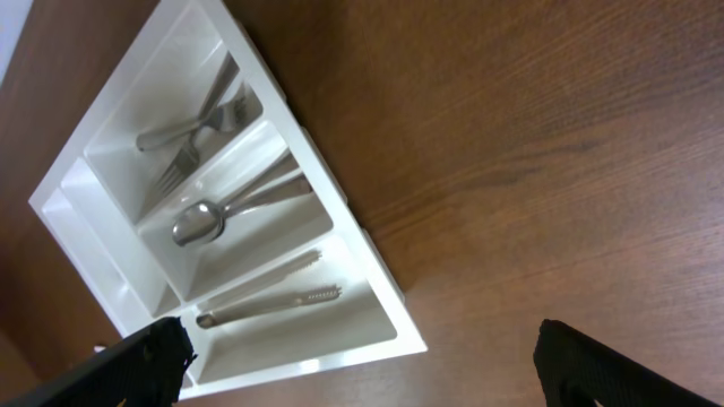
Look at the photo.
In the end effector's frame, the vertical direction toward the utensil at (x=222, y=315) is down.
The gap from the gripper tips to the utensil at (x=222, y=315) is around 16.1 inches.
